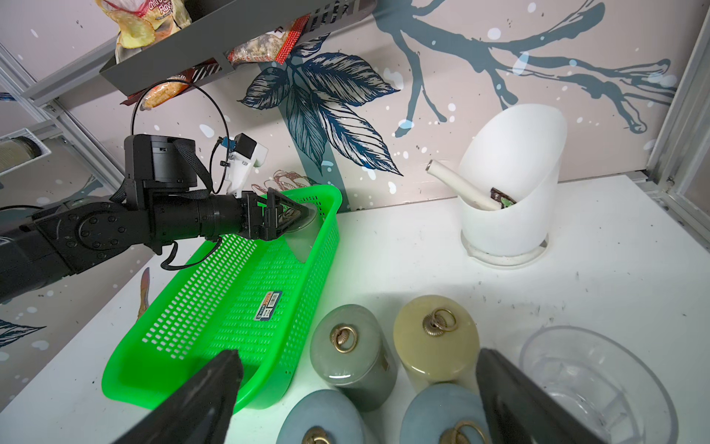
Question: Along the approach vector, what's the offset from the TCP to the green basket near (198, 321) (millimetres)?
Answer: 246

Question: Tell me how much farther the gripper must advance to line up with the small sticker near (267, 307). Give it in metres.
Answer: 0.264

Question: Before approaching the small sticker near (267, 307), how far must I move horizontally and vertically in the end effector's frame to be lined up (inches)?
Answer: left by 6.3; down by 9.4

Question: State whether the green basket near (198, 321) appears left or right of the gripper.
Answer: left

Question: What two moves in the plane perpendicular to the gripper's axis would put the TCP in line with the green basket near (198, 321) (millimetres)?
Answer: left by 275; down by 251

